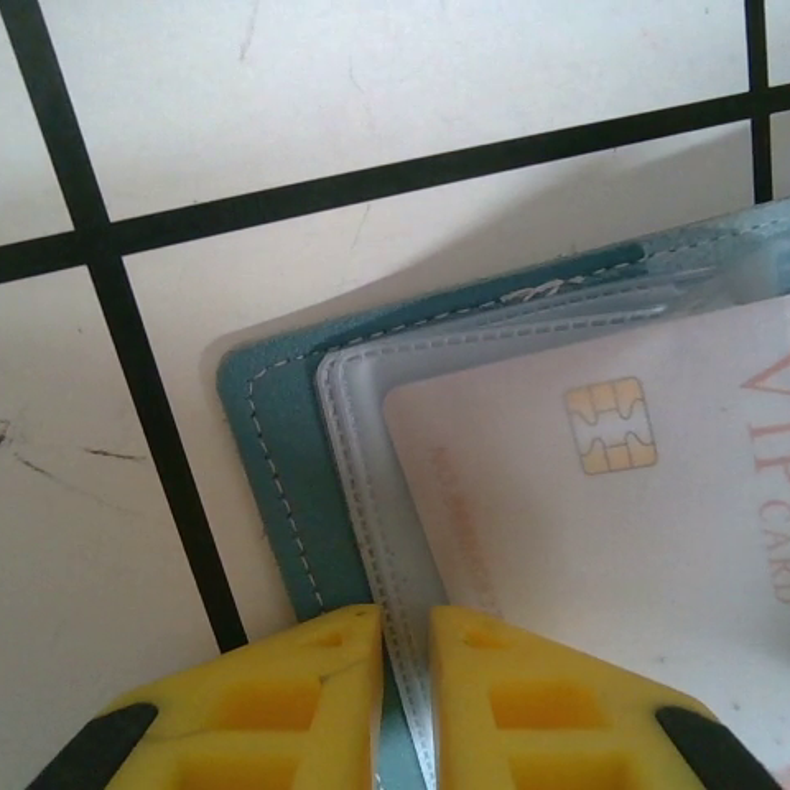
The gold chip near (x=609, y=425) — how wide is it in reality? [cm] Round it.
1 cm

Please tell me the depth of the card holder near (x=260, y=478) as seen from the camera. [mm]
86 mm

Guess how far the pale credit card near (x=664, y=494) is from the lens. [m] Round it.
0.10 m

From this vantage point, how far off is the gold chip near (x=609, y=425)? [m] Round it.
0.09 m

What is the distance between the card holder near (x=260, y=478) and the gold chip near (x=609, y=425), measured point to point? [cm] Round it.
5 cm

